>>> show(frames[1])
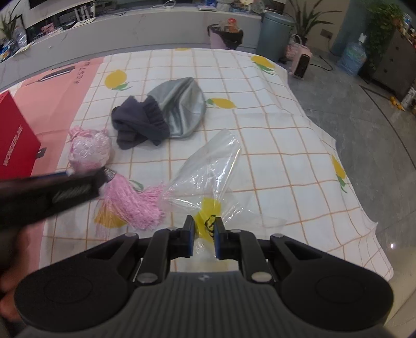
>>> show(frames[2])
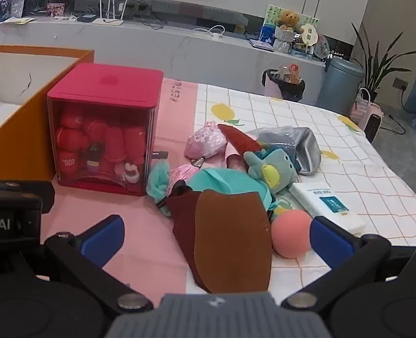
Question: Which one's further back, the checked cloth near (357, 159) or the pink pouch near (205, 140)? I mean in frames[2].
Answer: The checked cloth

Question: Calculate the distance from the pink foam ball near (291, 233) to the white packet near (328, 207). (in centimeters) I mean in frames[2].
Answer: 8.2 cm

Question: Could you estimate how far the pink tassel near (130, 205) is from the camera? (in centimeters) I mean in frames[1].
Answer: 19.8 cm

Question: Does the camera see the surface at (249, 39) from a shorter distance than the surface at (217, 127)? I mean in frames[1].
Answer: No

